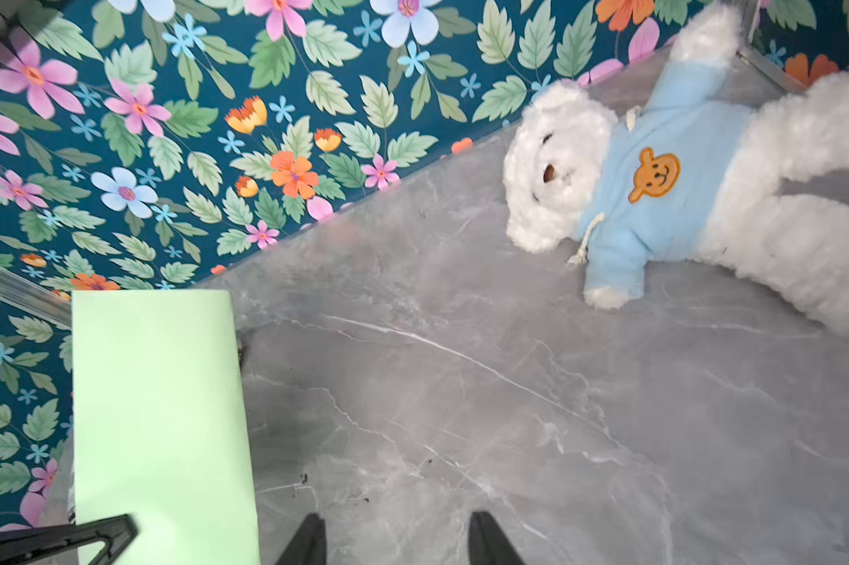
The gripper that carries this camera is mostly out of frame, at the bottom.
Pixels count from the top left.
Is the white plush teddy bear right of the gripper or left of it?
(A) left
(B) right
(B)
Are my finger tips less than 10 cm off from the paper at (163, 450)?
(A) Yes
(B) No
(B)
Distance from the jaw tips to the white plush teddy bear along the approach axis?
(A) 12.7 cm
(B) 24.8 cm
(B)
tell me up or down in the wrist image to point at the white plush teddy bear
(A) up
(B) down
(A)
